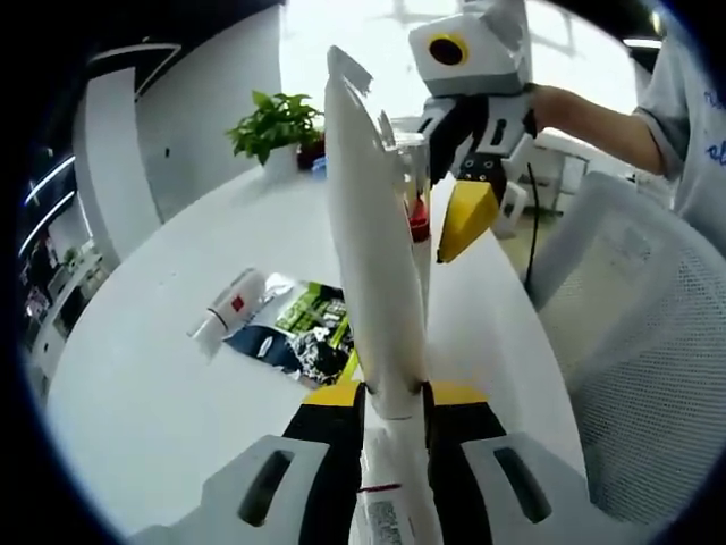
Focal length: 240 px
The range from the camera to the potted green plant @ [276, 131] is 61 cm.
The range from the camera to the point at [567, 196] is 178 cm.
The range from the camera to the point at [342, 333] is 22 cm.
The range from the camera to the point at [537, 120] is 15 cm.
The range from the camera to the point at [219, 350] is 20 cm.
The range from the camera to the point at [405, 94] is 161 cm.
